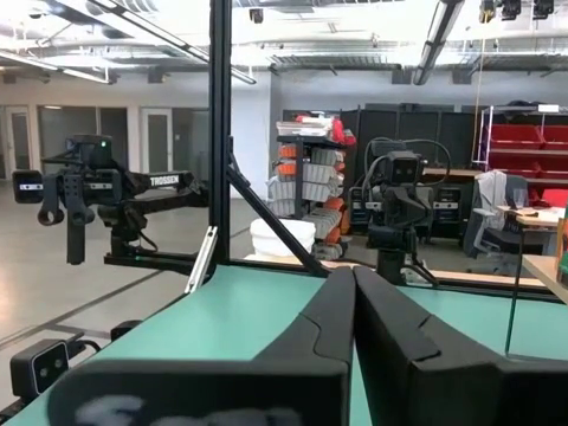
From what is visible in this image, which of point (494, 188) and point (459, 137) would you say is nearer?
point (494, 188)

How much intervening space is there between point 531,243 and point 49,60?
570.3 cm

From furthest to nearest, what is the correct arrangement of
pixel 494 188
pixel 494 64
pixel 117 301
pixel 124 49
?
pixel 124 49 → pixel 494 64 → pixel 494 188 → pixel 117 301

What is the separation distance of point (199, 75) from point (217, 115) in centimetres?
453.4

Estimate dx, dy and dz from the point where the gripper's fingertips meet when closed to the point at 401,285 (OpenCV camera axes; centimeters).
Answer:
(21.7, 12.7, 64.1)

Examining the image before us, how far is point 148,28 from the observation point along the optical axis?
14.420ft

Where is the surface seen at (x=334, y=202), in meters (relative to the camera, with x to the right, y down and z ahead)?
(0.425, -0.084, 3.180)

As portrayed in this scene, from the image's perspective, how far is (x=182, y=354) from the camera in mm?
498

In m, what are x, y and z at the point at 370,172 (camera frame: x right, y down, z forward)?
(0.149, -0.069, 0.642)

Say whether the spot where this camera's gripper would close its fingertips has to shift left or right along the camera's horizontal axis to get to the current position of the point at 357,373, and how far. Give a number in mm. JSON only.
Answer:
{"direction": "right", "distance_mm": 72}

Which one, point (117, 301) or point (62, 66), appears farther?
point (62, 66)

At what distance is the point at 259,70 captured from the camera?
4967 mm

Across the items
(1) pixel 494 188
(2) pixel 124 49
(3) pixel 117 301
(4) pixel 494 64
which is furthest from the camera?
(2) pixel 124 49

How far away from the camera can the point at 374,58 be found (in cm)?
455.3

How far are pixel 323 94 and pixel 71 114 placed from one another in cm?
324.0

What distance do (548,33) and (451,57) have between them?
982 millimetres

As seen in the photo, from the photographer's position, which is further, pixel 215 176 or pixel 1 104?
pixel 1 104

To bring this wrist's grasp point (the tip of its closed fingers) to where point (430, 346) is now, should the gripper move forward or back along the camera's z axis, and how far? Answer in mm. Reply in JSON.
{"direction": "back", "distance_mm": 48}

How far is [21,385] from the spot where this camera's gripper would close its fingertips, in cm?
43.9

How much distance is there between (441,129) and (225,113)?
3597 mm

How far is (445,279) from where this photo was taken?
0.769m

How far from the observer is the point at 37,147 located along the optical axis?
16.900 ft

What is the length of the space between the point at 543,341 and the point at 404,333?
0.626 metres

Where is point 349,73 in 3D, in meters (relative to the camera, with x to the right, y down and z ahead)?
(0.841, -1.767, 4.812)

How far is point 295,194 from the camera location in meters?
2.798

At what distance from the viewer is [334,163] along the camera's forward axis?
9.716 ft

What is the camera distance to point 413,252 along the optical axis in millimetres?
747
